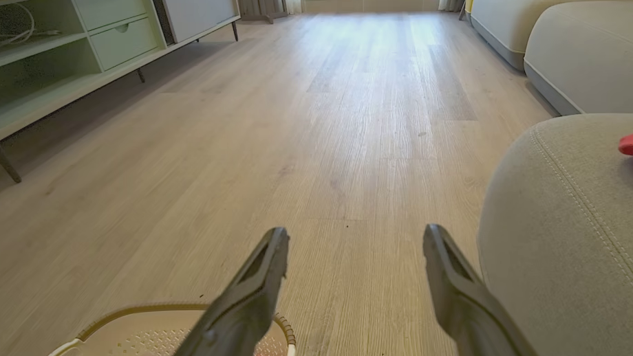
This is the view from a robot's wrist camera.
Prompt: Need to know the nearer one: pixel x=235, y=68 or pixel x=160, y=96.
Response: Pixel x=160, y=96 is nearer the lens.

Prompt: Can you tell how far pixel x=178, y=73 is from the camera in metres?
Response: It's about 2.10 m away.

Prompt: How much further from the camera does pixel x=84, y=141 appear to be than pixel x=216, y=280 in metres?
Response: The gap is 0.68 m.

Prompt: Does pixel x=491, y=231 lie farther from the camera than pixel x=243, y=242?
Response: No

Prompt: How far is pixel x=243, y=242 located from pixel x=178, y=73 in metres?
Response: I get 1.62 m.

